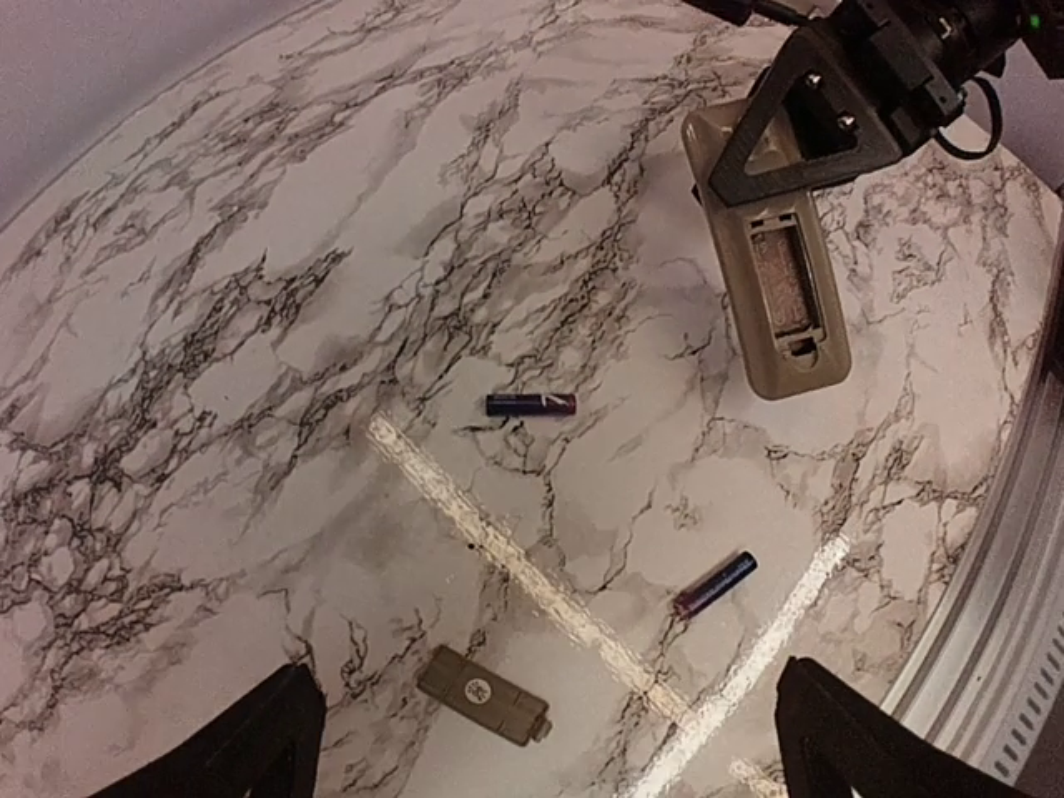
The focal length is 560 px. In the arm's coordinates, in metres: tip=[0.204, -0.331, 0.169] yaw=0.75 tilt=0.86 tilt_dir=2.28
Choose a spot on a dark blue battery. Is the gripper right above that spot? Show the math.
Dark blue battery: at (692, 599)
Where the gripper would land: (538, 676)
Gap right in the image ≈ 0.070 m
Gap up in the image ≈ 0.032 m
Image right, in the arm's axes = (cos(yaw), sin(yaw)) = (cos(0.75), sin(0.75)) = (0.732, 0.682)
Image up, in the arm's axes = (-sin(yaw), cos(yaw)) = (-0.682, 0.732)
Move = gap right × image right + gap up × image up = 0.070 × (0.732, 0.682) + 0.032 × (-0.682, 0.732) = (0.029, 0.071) m
New position = tip + move = (0.204, -0.331) + (0.029, 0.071) = (0.233, -0.260) m
Distance to move = √(0.029² + 0.071²) = 0.077 m
Lined up (within 0.02 m)? 0.077 ≥ 0.02, so no
